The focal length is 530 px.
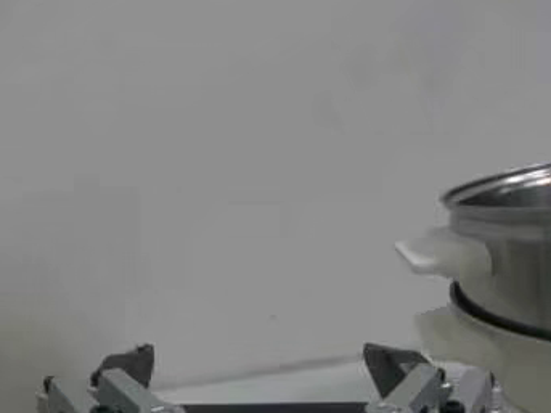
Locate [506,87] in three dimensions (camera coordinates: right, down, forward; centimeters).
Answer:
(26.9, -13.8, 64.5)

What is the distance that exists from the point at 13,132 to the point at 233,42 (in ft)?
1.025

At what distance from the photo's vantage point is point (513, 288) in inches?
12.37

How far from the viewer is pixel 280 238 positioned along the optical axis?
0.673 meters

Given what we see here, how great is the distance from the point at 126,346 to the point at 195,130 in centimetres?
30.2

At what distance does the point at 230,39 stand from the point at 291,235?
0.253 metres

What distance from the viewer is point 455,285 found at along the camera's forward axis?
1.306 feet

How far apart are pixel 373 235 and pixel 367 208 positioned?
35mm

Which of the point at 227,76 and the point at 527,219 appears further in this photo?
the point at 227,76

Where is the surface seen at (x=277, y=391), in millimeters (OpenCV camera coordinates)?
(1, 220, 621)

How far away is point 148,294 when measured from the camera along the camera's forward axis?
687 mm

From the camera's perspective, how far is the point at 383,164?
2.166 feet

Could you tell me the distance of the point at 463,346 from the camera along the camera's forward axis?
34.6 cm

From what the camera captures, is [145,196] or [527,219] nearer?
[527,219]

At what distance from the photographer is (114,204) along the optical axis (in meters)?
0.678

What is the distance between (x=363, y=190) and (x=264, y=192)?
12.3 cm

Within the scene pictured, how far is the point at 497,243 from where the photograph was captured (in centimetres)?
31.9

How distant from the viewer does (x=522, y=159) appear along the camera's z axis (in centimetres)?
65.3

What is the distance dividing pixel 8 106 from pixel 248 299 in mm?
404

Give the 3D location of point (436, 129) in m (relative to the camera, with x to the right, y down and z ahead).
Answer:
(0.191, -0.091, 0.654)
